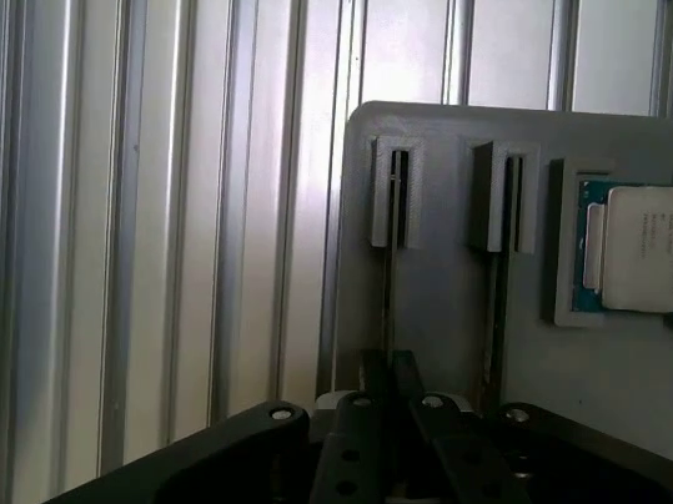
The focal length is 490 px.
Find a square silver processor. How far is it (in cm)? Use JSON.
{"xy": [653, 247], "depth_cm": 16.3}
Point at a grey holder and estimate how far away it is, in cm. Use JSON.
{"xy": [448, 334], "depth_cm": 17.6}
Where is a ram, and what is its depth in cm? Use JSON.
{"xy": [387, 285], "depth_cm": 17.2}
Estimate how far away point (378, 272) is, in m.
0.176
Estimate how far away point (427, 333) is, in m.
0.176
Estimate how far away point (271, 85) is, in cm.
18.0
